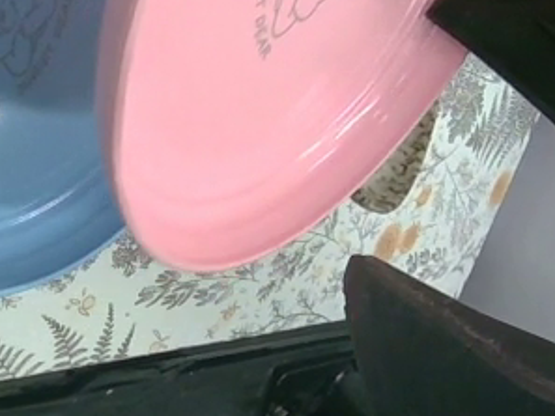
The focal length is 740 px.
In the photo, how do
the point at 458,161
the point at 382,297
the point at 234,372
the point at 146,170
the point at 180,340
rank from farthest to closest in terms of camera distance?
the point at 458,161 > the point at 234,372 > the point at 180,340 > the point at 146,170 > the point at 382,297

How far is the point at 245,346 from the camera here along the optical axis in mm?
501

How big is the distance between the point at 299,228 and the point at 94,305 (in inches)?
5.12

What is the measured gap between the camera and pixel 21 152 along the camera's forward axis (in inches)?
10.81

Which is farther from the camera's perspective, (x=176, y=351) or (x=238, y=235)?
(x=176, y=351)

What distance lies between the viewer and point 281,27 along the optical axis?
0.235 metres

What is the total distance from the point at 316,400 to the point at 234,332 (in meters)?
0.155

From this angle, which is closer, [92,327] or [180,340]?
[92,327]

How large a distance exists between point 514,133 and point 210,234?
55.7 cm

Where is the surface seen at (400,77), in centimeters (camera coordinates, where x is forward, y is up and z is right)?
(30.5, 5.2, 4.8)

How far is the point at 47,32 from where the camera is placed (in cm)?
27.0

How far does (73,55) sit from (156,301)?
0.527ft

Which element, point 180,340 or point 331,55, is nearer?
point 331,55

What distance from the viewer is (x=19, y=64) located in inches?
10.44

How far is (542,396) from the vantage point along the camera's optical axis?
84mm

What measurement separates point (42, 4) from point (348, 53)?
116 millimetres

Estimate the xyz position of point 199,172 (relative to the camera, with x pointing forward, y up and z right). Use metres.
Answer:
(0.237, 0.011, -0.026)

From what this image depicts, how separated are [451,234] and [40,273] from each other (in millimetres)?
509

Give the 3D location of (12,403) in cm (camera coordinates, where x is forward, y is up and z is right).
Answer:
(34.4, -9.6, -12.9)

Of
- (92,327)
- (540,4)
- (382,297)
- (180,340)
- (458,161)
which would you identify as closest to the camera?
(382,297)

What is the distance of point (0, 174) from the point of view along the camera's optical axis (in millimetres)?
270

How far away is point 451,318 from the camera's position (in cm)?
11.1

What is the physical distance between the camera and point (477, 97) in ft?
2.087
